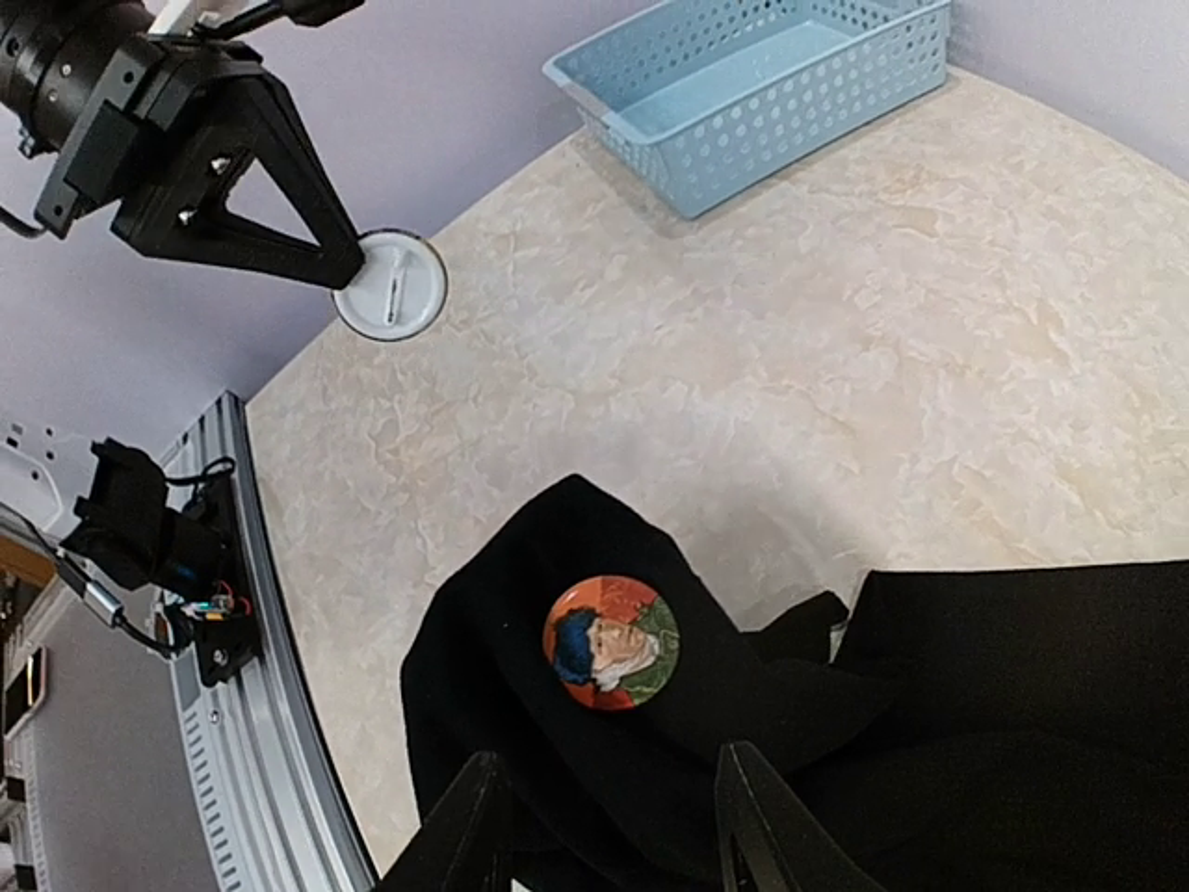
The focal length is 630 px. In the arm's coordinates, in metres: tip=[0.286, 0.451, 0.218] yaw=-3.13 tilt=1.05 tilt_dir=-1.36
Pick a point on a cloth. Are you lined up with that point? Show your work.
Cloth: at (989, 742)
Spot straight below the gripper: (752, 793)
Offset right in the picture: about 0.103 m
Offset up in the picture: about 0.004 m
Picture right, in the arm's axes = (cos(yaw), sin(yaw)) = (cos(-3.13), sin(-3.13)) = (-1.000, -0.012)
Picture up, in the arm's axes = (-sin(yaw), cos(yaw)) = (0.012, -1.000)
Move = offset right * picture right + offset up * picture up = 0.103 * (-1.000, -0.012) + 0.004 * (0.012, -1.000) = (-0.103, -0.005) m
Target = tip + move = (0.286, 0.451) + (-0.103, -0.005) = (0.183, 0.446) m
Length of the move = sqrt((-0.103)^2 + (-0.005)^2) = 0.103 m
Lined up (within 0.02 m)? 0.103 >= 0.02, so no
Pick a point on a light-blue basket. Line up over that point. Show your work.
Light-blue basket: at (732, 119)
Spot straight below the gripper: (752, 793)
Offset right in the picture: about 0.057 m (as if seen from straight overhead; perspective puts the point's pixel left of the landing spot)
Offset up in the picture: about 0.380 m
Picture right, in the arm's axes = (cos(yaw), sin(yaw)) = (cos(-3.13), sin(-3.13)) = (-1.000, -0.012)
Picture up, in the arm's axes = (-sin(yaw), cos(yaw)) = (0.012, -1.000)
Move = offset right * picture right + offset up * picture up = 0.057 * (-1.000, -0.012) + 0.380 * (0.012, -1.000) = (-0.052, -0.381) m
Target = tip + move = (0.286, 0.451) + (-0.052, -0.381) = (0.234, 0.070) m
Length of the move = sqrt((-0.052)^2 + (-0.381)^2) = 0.385 m
Lined up before moving (within 0.02 m)? 0.385 >= 0.02, so no
